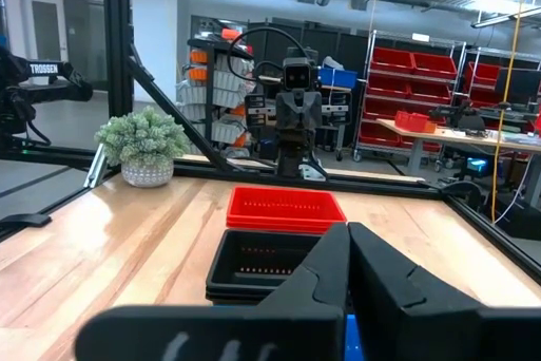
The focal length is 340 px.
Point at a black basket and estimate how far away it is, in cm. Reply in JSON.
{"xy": [258, 255], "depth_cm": 39.6}
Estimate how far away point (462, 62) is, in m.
4.58
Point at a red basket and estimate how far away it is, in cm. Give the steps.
Location: (393, 60)
Edge pixels: (373, 57), (412, 63)
Apparent size = √((412 - 373)² + (63 - 57)²) = 39 px
Physical size ≈ 51.4 cm
Depth = focal length × physical size / apparent size = 340 × 51.4 / 39 = 448.1 cm
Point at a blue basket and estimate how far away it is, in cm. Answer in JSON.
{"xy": [345, 76], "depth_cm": 422.0}
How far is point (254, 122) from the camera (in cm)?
59.0
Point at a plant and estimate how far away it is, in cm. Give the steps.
Location: (143, 139)
Edge pixels: (133, 113), (150, 165)
Apparent size = √((150 - 133)² + (165 - 113)²) = 55 px
Physical size ≈ 9.8 cm
Depth = focal length × physical size / apparent size = 340 × 9.8 / 55 = 60.6 cm
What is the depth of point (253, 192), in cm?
51.0
